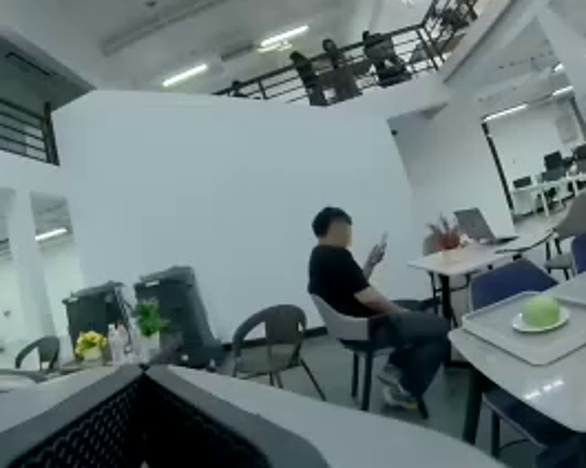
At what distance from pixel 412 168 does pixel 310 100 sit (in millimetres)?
1988

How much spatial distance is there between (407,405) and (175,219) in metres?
2.658

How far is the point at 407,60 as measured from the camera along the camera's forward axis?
16.937 ft

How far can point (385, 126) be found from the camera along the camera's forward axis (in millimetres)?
3749

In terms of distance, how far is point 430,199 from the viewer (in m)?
5.692

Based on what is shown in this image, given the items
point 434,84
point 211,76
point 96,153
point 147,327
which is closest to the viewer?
point 147,327

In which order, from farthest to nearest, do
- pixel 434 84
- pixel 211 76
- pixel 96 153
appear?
pixel 211 76 → pixel 434 84 → pixel 96 153

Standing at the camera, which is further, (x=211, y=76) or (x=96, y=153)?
(x=211, y=76)

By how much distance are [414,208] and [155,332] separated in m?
2.911

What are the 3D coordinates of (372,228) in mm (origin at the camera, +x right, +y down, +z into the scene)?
(804, -51, 3601)

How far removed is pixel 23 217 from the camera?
269.2 centimetres

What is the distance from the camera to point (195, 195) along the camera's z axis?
3.434 metres

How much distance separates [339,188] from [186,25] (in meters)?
4.462

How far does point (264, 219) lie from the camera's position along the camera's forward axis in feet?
11.452

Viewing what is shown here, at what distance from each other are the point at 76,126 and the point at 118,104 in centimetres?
65.7

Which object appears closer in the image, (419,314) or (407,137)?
(419,314)

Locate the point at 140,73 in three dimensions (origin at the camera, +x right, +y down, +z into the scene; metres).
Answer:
(-2.950, -3.397, 5.965)

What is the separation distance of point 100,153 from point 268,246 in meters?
2.248

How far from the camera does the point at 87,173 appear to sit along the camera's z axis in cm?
338.1

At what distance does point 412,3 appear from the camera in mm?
5529

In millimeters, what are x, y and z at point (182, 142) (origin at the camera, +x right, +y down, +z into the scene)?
(-1159, -1015, 3449)

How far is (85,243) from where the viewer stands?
10.994ft

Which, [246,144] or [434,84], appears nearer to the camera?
[246,144]
